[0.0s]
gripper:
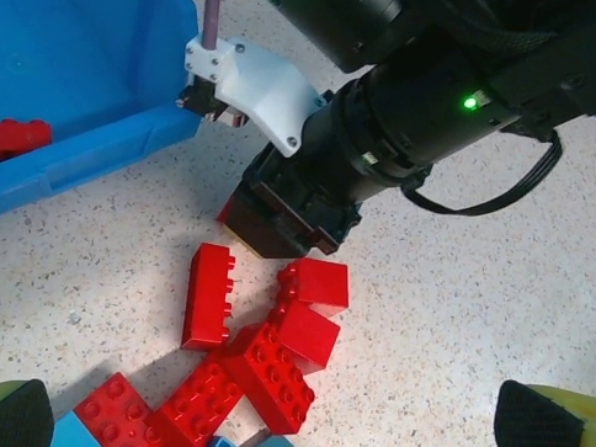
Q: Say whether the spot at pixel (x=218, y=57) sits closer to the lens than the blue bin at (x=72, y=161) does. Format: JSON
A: {"value": true}
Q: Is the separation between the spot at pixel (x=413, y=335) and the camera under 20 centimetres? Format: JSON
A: {"value": false}
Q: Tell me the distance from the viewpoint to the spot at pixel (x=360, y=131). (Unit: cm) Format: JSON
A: {"value_cm": 23.3}
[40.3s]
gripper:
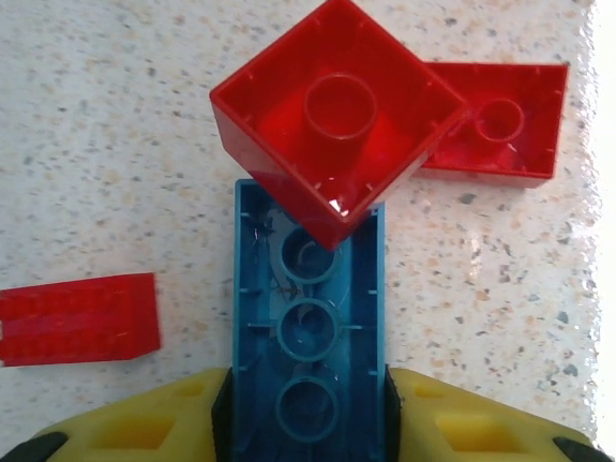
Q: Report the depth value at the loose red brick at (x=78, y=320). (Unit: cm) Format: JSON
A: {"value_cm": 15.6}
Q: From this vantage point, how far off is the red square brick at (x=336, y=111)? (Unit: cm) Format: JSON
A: {"value_cm": 8.2}
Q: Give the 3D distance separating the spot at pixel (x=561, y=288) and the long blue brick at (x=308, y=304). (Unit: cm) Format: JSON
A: {"value_cm": 8.7}
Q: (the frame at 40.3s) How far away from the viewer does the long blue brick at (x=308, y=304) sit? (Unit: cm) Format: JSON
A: {"value_cm": 10.1}
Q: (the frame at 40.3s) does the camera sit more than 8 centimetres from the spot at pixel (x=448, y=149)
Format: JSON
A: {"value": true}
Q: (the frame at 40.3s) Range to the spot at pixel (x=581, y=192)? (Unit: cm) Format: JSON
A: {"value_cm": 13.3}
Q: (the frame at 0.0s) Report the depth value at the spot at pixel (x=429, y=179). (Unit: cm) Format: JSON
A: {"value_cm": 46.1}
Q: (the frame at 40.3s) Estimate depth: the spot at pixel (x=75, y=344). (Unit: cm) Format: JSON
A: {"value_cm": 15.6}
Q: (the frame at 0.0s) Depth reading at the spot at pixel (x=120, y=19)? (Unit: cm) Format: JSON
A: {"value_cm": 33.2}
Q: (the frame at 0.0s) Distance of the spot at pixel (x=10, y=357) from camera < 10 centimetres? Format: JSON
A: {"value": false}
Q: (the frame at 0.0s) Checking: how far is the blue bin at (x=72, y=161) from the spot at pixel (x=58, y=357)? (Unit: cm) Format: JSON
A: {"value_cm": 11.6}
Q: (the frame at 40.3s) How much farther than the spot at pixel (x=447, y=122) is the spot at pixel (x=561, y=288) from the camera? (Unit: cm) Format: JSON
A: {"value_cm": 5.7}
